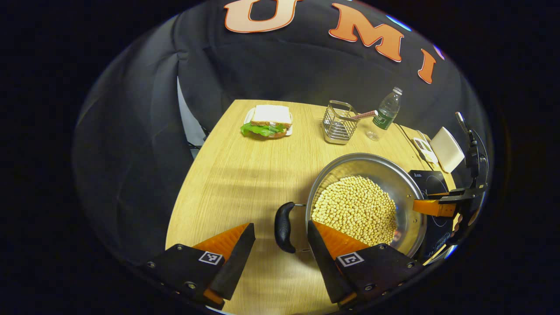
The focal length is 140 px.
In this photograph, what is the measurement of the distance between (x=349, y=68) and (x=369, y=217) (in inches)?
23.06

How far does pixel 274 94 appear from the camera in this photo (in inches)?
21.79

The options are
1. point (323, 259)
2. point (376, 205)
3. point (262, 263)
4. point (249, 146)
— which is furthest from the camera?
point (249, 146)

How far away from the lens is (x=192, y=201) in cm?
22.7

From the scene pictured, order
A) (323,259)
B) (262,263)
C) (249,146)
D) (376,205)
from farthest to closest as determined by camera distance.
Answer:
(249,146), (376,205), (262,263), (323,259)

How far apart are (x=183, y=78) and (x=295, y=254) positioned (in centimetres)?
79.3

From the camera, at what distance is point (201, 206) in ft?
0.732

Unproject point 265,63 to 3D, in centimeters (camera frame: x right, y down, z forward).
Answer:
(-5.6, -43.5, 43.0)

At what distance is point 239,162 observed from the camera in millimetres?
302

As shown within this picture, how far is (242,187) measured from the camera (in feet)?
0.851

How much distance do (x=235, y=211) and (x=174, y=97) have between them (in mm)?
603

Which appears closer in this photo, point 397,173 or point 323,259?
point 323,259

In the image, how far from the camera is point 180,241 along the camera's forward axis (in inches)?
6.47

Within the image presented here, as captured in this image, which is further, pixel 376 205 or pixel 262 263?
pixel 376 205

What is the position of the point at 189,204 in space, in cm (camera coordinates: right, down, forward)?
(-17.6, 10.1, 22.0)

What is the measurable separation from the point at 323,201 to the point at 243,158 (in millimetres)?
199

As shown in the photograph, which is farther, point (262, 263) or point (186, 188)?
point (186, 188)

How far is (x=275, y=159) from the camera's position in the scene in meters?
0.314

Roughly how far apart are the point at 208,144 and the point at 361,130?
0.496 m

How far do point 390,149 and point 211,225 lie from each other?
558 millimetres

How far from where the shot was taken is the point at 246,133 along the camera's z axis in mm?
363

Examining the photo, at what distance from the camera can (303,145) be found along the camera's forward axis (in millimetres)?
350

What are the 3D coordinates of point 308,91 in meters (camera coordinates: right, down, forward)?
(0.125, -0.332, 0.524)
